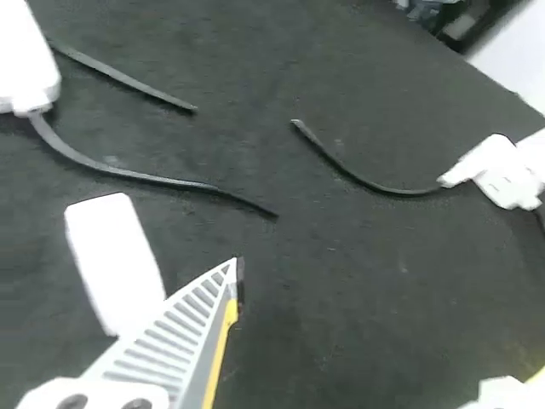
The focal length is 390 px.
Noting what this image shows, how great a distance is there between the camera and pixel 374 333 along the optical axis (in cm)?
19.8

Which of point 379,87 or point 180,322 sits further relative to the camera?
point 379,87

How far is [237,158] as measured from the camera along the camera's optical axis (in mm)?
214

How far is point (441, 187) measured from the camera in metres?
0.271

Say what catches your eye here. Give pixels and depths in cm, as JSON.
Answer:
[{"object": "white block", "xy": [111, 256], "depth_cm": 14.4}]

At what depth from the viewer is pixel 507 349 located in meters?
0.229

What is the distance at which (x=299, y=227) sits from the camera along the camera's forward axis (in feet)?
0.687

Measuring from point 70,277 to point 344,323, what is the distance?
0.421 ft

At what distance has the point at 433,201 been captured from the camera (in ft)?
0.857

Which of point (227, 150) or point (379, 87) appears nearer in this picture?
point (227, 150)

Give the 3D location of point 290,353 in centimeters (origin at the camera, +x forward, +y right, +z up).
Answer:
(17.7, 1.3, -6.9)

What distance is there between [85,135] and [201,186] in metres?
0.059

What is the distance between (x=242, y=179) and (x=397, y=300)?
0.108 metres

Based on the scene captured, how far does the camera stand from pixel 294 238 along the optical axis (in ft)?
0.673

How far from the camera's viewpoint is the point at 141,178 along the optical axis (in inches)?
7.28

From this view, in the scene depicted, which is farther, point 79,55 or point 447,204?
point 447,204

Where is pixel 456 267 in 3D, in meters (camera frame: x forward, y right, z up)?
(0.242, 0.121, -0.041)

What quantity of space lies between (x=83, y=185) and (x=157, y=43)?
0.104 metres
